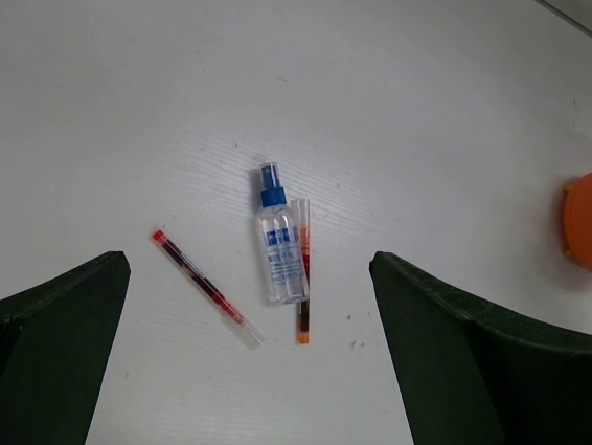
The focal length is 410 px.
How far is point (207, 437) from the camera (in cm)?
35.9
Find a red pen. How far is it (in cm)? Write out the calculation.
Pixel: (237, 324)
Edges: (152, 233), (258, 344)
Span in the image = √((258 - 152)² + (344 - 233)²) = 153 px
Physical span ≈ 14.2 cm
Depth = focal length × physical span / span in the image = 410 × 14.2 / 153 = 38.1 cm
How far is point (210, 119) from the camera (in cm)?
38.4
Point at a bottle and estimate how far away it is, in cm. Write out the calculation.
Pixel: (289, 288)
Edges: (271, 163), (289, 303)
Span in the image = √((289 - 271)² + (303 - 163)²) = 141 px
Physical span ≈ 13.1 cm
Depth = focal length × physical span / span in the image = 410 × 13.1 / 141 = 38.1 cm
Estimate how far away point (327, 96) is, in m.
0.434
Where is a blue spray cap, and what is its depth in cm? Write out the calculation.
Pixel: (273, 194)
Edges: (267, 163), (274, 204)
Span in the image = √((274 - 267)² + (204 - 163)²) = 42 px
Physical span ≈ 3.9 cm
Depth = focal length × physical span / span in the image = 410 × 3.9 / 42 = 38.1 cm
